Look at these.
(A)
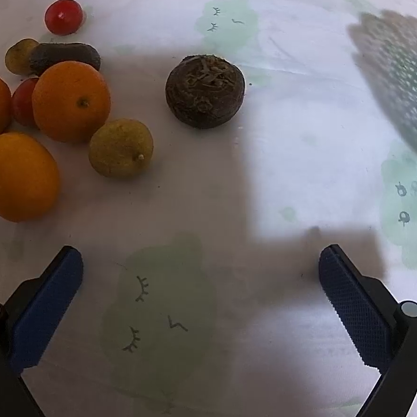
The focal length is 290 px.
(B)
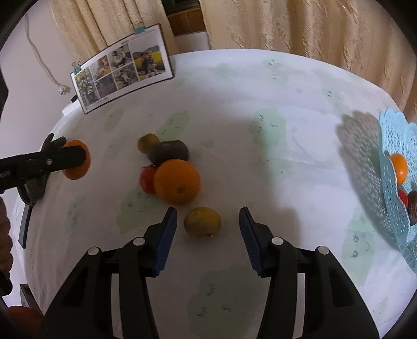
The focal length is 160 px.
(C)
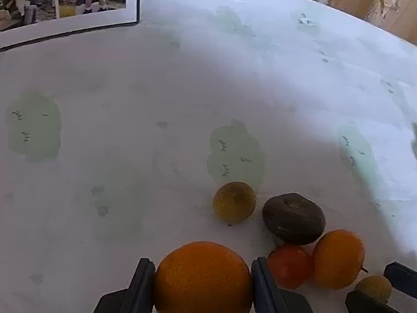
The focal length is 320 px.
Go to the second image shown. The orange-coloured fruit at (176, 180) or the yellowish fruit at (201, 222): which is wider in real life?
the orange-coloured fruit
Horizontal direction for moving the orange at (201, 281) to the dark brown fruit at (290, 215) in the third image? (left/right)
right
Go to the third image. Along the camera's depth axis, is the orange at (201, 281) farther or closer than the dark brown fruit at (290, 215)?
closer
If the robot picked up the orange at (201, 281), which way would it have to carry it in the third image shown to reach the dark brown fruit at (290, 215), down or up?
up
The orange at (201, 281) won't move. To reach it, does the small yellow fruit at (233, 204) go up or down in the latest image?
down
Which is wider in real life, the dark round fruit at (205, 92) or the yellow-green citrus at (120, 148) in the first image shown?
the dark round fruit
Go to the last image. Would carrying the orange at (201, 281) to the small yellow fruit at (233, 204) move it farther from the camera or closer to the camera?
farther
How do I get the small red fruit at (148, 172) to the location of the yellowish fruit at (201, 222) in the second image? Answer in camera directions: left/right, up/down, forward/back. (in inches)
right: 2.0 in, then down: 1.4 in, then back: 1.4 in
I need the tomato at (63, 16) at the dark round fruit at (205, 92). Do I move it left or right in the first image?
right
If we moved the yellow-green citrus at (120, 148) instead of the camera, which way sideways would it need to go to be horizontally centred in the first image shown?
right
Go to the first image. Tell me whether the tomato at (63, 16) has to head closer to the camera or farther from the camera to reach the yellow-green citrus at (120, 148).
closer
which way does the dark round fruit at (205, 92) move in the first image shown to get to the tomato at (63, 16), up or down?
up
